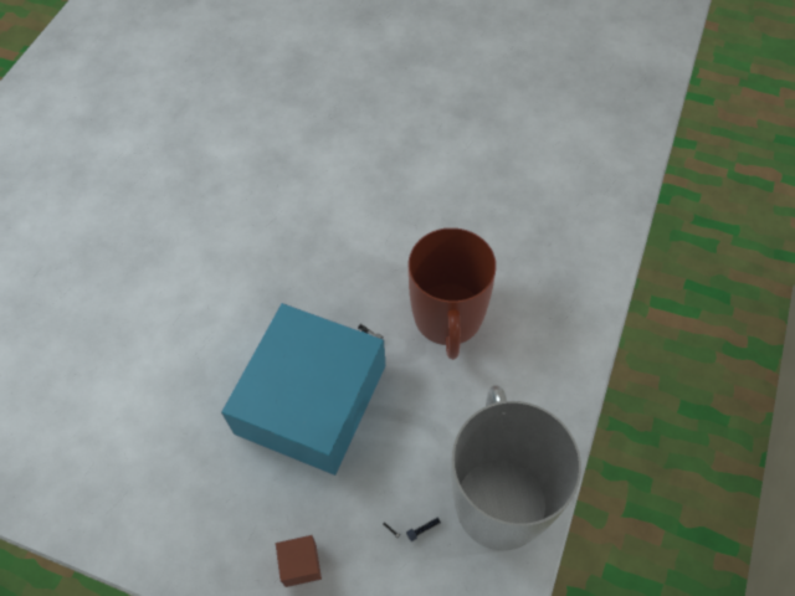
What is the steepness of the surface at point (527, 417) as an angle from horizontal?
88 deg
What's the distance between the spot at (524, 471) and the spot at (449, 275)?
19 centimeters
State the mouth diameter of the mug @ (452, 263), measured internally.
7 centimeters
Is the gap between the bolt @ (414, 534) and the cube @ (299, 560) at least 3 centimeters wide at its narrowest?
Yes
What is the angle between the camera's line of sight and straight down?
30 deg
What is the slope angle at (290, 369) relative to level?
0 deg
